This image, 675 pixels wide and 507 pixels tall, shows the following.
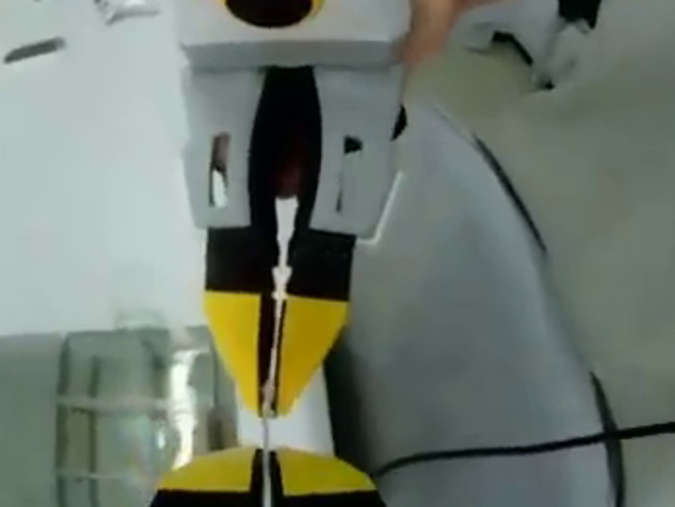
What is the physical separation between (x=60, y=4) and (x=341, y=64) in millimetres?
866

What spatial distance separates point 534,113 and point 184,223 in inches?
12.19

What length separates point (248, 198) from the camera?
0.426 feet

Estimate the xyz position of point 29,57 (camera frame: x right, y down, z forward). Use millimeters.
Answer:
(-489, -344, 484)

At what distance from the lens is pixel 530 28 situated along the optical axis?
89.73 inches

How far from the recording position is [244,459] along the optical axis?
93 millimetres

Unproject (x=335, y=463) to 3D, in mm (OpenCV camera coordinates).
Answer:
(1, 52, 94)

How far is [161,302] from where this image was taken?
0.325 meters

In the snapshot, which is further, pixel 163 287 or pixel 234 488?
pixel 163 287

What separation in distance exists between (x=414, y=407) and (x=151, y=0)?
28.27 inches

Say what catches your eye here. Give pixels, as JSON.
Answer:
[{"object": "clear fixture", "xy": [86, 432]}]

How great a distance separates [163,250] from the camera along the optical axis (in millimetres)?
350

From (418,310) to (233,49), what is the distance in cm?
22.9

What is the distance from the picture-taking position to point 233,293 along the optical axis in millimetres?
136

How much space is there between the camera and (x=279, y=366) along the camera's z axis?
0.138 metres

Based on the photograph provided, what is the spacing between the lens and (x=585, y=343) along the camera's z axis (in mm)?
187

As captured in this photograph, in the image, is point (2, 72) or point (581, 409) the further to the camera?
point (2, 72)

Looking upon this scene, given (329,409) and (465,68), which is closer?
(329,409)
